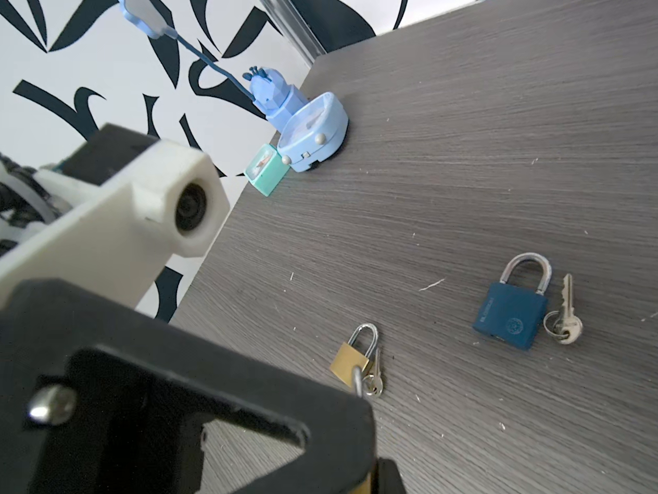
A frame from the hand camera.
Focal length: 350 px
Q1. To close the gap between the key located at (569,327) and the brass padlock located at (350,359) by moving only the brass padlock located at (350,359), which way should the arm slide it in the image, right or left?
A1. Right

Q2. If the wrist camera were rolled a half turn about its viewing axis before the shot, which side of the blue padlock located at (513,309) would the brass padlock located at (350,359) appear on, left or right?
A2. Right

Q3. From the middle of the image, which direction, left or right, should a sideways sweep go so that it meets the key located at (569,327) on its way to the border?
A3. Right

